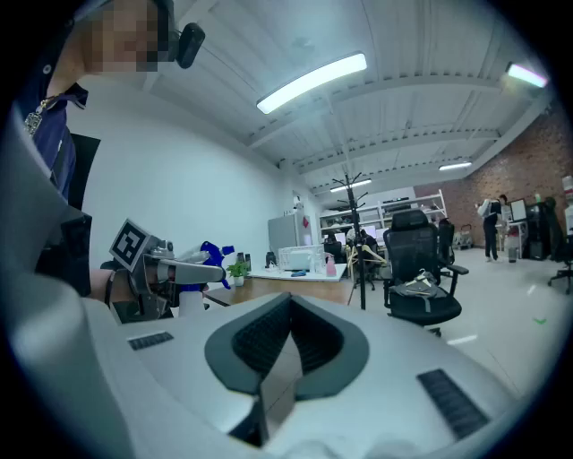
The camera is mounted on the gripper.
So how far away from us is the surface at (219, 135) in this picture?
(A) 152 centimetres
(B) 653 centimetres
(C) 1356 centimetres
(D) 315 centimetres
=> (A)
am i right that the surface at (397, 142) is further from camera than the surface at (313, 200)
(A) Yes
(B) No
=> (B)
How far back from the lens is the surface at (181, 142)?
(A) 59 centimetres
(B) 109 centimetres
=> (B)
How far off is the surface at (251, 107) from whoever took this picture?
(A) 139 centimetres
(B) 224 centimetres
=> (A)
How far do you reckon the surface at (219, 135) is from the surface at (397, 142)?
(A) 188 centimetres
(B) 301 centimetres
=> (B)
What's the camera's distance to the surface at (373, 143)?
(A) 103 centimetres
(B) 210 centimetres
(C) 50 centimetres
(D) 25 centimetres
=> (B)
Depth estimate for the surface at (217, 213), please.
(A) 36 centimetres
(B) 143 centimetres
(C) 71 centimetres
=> (B)
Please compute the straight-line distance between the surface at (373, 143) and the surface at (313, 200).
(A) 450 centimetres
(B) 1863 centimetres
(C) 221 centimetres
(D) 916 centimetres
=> (C)
